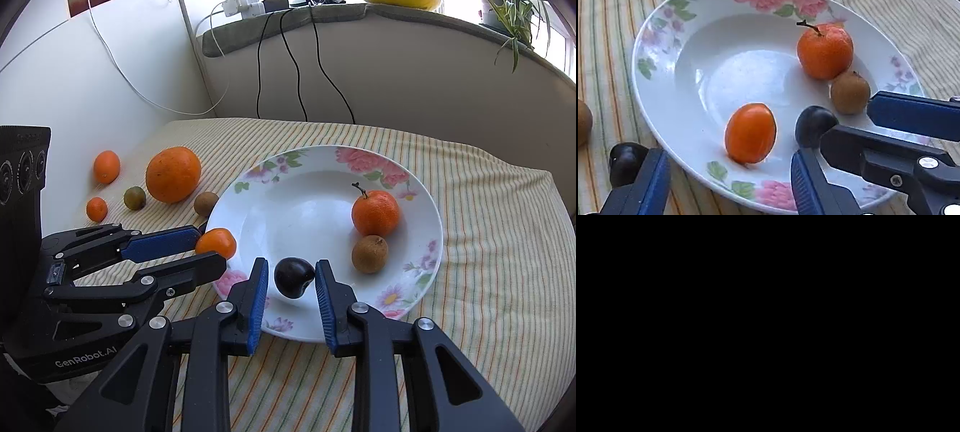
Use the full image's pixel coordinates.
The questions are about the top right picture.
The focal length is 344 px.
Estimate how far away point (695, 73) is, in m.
0.20
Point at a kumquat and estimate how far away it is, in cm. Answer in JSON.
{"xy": [750, 133], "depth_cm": 15.2}
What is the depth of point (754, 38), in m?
0.23
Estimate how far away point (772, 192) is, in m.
0.14
